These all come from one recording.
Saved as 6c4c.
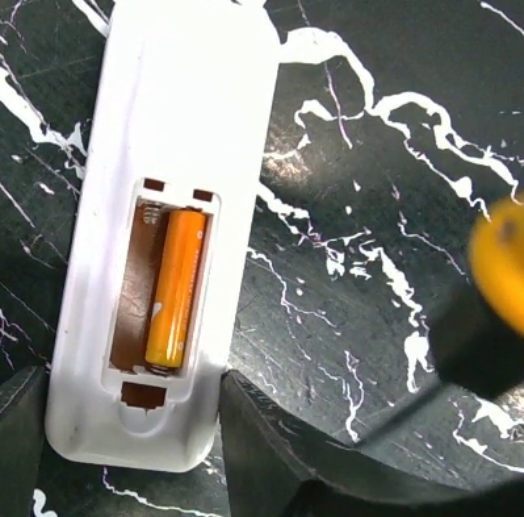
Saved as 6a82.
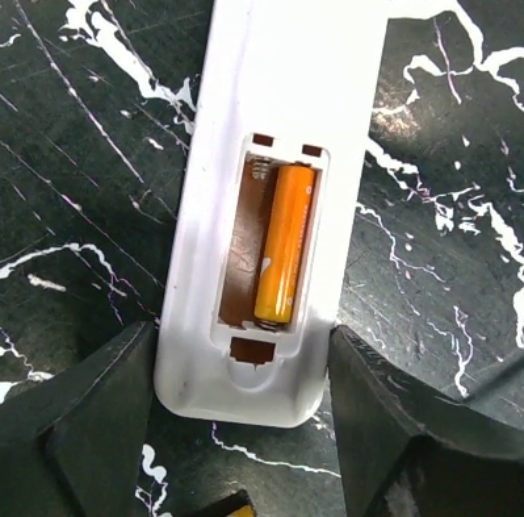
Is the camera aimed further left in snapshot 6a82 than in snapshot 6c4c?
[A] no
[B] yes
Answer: [B] yes
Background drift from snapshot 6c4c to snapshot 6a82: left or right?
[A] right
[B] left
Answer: [A] right
